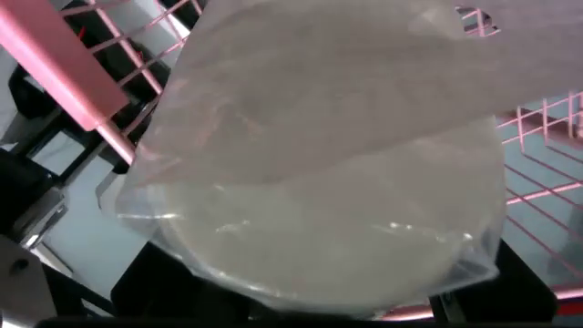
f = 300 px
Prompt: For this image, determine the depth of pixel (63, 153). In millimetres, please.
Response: Roughly 907 mm.

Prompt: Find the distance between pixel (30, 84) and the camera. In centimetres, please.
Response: Maybe 68.9 cm.

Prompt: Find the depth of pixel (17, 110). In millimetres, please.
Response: Depth: 697 mm.

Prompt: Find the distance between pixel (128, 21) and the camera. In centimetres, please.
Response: Pixel (128, 21) sits about 58.1 cm away.

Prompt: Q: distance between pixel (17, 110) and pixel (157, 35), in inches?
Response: My estimate is 15.9 in.

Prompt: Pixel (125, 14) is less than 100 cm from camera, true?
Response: yes

